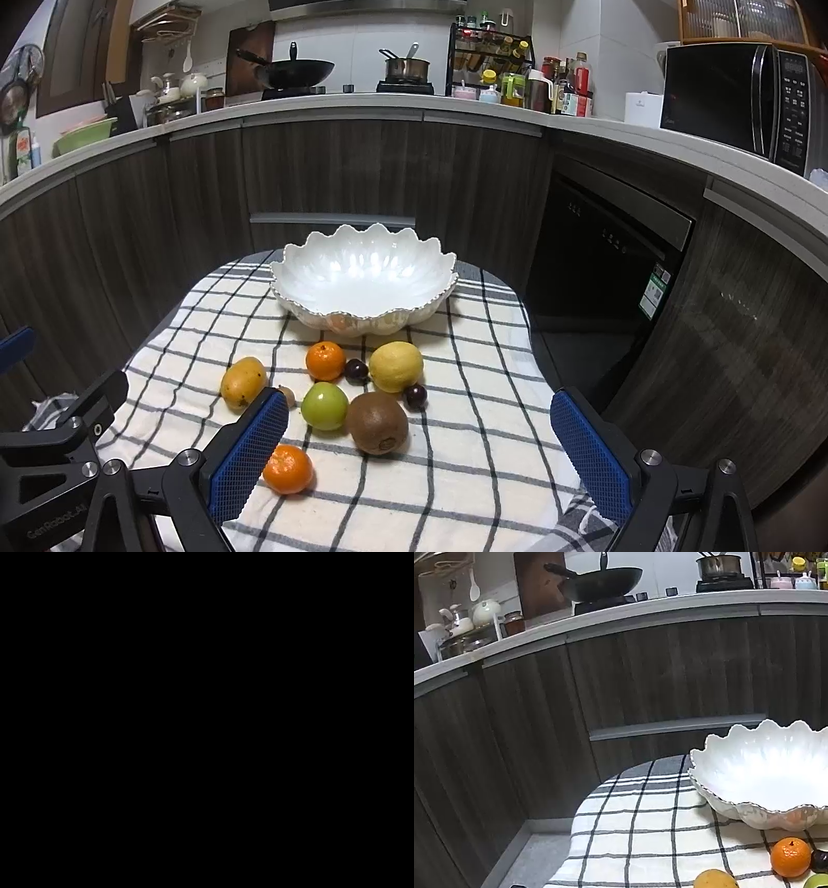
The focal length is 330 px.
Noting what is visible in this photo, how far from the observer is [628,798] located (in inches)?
21.56

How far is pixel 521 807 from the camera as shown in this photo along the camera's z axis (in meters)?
1.307

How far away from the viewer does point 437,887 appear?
2.548 feet

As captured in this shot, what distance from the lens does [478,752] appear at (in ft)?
3.641

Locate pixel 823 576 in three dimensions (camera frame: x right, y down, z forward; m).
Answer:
(0.648, -0.542, 0.892)

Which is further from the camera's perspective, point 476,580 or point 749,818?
point 476,580

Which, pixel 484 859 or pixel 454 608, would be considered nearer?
pixel 484 859

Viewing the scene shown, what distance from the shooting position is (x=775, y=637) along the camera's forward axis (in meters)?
0.874

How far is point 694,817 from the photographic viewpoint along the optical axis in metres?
0.454

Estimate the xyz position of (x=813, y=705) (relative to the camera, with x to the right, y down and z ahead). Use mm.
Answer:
(594, -71, 900)

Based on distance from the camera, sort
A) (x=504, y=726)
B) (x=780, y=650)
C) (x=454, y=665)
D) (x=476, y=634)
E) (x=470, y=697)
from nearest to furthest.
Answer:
(x=780, y=650)
(x=454, y=665)
(x=470, y=697)
(x=504, y=726)
(x=476, y=634)

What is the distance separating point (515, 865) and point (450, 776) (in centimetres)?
48.0

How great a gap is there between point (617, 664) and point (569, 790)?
511 millimetres

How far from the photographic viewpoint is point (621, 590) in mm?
1200

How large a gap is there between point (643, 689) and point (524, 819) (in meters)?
0.760

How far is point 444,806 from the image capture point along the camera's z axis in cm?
89.7

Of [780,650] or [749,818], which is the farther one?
[780,650]

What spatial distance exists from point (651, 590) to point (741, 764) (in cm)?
114.5

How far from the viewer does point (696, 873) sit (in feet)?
1.138

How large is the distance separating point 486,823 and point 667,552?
4.468ft

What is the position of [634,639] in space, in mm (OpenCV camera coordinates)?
(36, -248, 981)

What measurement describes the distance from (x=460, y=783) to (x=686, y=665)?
81.2 cm

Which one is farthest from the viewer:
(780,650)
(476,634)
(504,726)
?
(476,634)
